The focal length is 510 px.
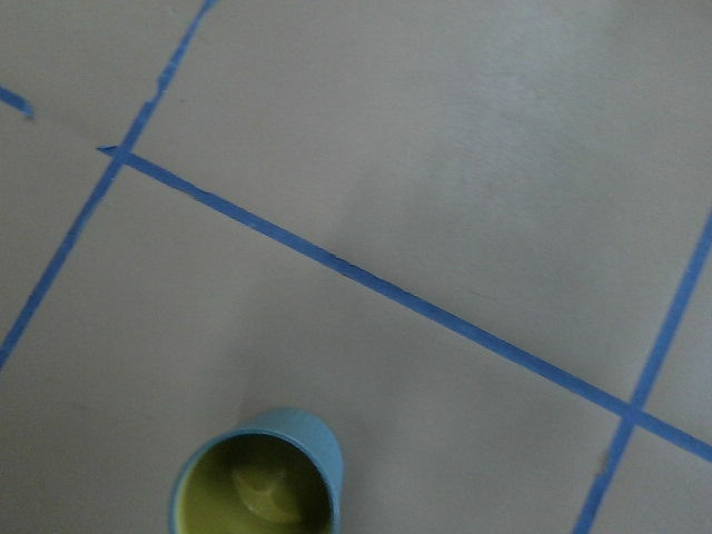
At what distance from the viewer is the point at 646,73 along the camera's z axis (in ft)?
1.22

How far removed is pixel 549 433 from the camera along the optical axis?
1.120ft

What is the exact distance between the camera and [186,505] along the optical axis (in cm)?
27.2

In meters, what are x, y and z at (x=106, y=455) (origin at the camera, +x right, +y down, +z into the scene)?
(-0.171, 0.130, 0.351)

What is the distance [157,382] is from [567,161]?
0.33 m

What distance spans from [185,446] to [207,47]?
29.1cm

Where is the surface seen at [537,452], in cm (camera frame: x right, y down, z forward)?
(11.9, 12.4, 34.0)

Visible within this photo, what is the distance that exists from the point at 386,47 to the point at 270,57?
0.09 meters

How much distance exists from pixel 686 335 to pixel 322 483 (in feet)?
0.87

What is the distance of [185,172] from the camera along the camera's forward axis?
37.6 cm

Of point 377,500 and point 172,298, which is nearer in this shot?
point 377,500

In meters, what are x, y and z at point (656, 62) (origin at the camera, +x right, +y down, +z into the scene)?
(0.218, -0.148, 0.373)

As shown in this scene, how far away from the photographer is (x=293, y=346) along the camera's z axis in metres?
0.36

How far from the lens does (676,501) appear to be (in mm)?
332

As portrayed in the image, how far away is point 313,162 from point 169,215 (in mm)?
110

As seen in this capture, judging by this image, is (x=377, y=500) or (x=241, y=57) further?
(x=241, y=57)

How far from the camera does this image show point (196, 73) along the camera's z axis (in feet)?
1.27

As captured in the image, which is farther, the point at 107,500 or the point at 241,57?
the point at 241,57

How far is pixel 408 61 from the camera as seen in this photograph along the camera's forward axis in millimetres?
381

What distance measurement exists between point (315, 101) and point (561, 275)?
0.706 feet

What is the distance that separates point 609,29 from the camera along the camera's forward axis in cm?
37.9
